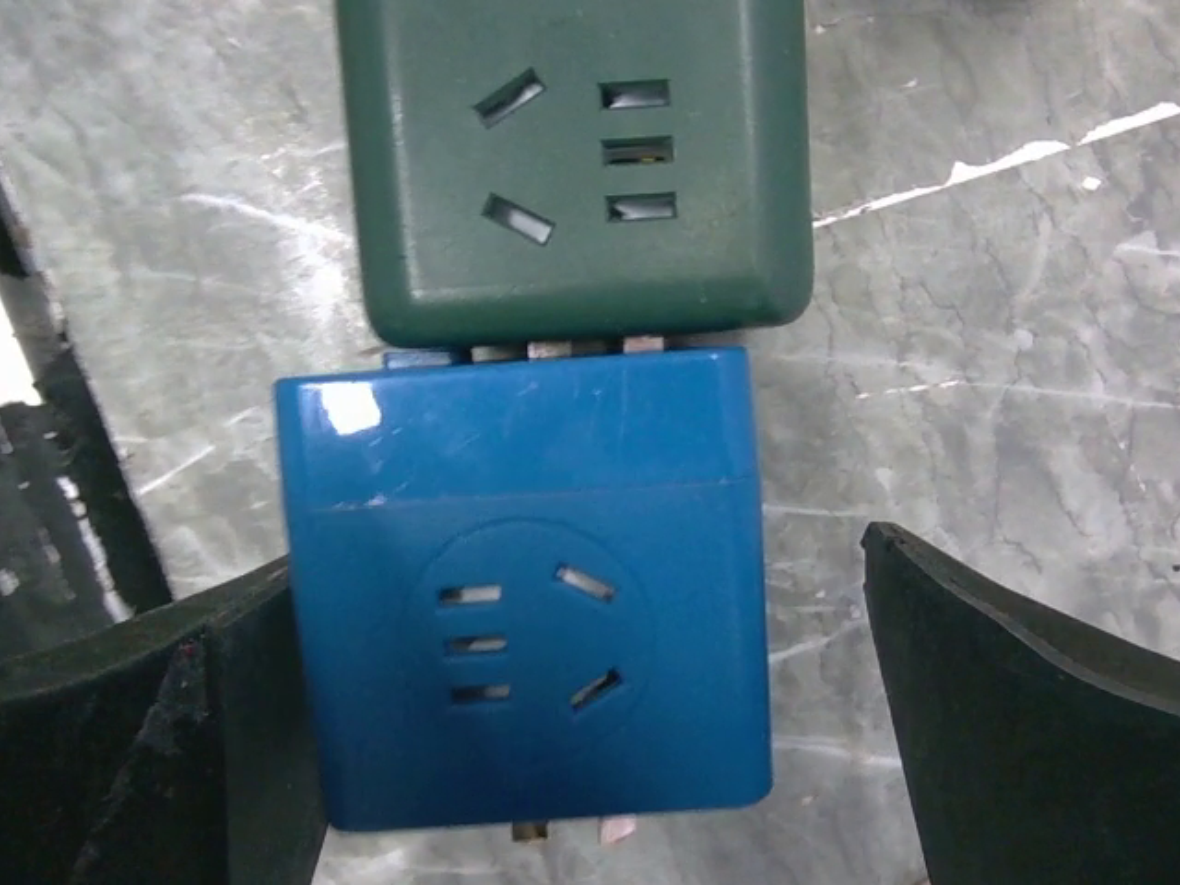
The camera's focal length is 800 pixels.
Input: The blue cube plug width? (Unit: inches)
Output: 2.2 inches
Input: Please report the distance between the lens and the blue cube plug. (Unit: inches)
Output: 3.7 inches
